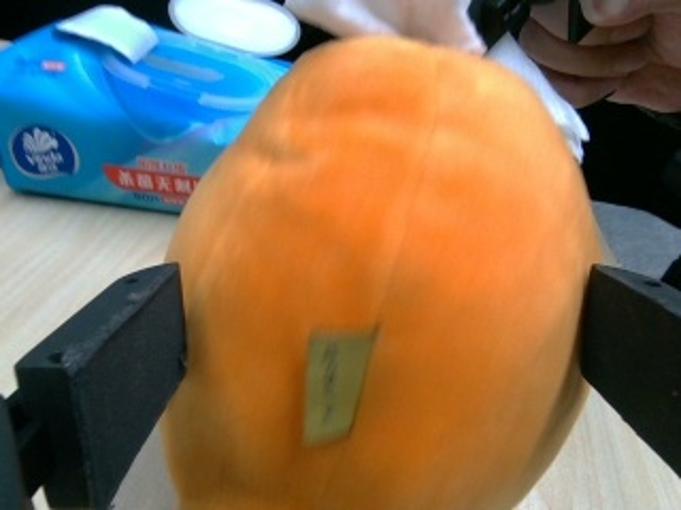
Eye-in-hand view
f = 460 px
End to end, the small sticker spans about 1.9 centimeters.
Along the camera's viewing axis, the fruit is 7.7 centimeters out.
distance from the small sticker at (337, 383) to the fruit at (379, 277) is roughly 2.0 centimeters
